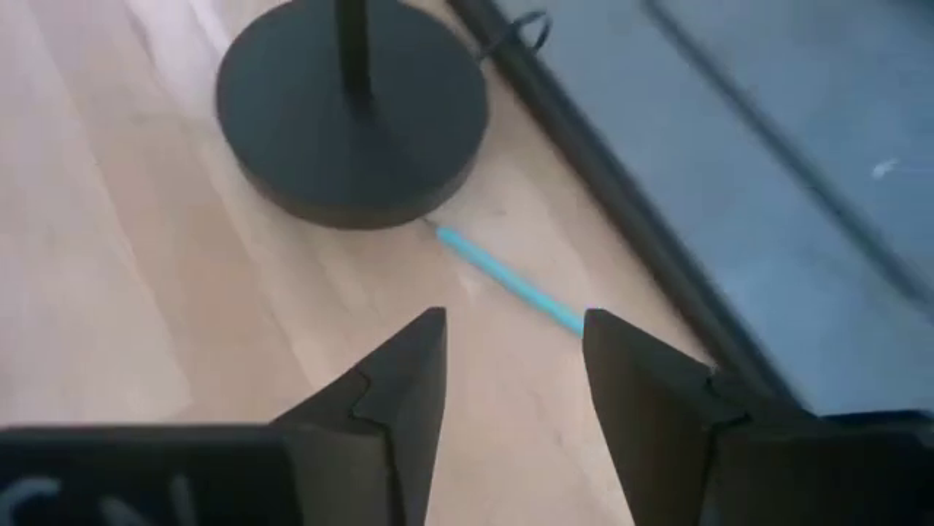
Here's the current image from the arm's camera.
What's the approach distance from the fingertips to the thin blue stick near (x=502, y=275) (centimetres)? No need to be exact. Reply in plain English.
I'd say 15 centimeters.
